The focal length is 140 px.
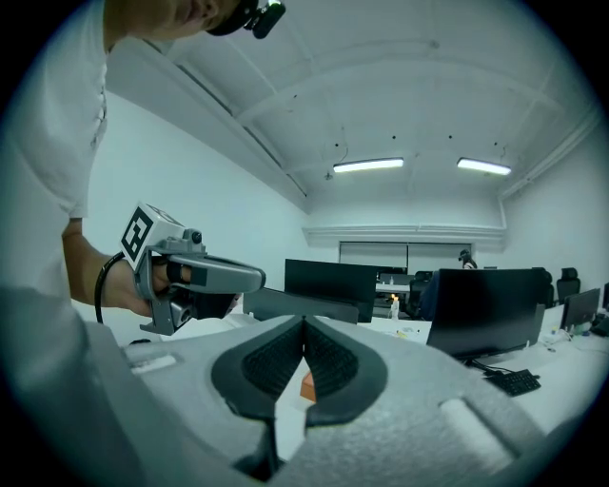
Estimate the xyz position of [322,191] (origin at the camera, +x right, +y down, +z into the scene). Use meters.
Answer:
(0.499, -1.587, 4.292)

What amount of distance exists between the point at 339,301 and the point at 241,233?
177.8cm

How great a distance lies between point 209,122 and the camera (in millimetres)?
1522

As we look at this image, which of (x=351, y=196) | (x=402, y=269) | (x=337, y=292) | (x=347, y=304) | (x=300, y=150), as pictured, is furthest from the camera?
(x=351, y=196)

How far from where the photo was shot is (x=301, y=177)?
382.8 centimetres

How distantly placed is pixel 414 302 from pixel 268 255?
9.411ft

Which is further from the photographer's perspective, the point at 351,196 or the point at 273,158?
the point at 351,196

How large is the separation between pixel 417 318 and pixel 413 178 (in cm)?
302.6

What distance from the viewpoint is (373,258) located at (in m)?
3.753

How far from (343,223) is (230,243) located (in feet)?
9.635

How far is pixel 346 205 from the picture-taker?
3.890 m

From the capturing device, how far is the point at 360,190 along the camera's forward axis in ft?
12.324

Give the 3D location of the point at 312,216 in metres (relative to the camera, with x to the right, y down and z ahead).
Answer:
(0.200, -0.804, 4.328)

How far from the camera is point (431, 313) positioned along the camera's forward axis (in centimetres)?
97.7

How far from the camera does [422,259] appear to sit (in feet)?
10.279

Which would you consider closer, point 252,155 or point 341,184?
point 252,155

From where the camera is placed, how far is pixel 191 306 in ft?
0.468
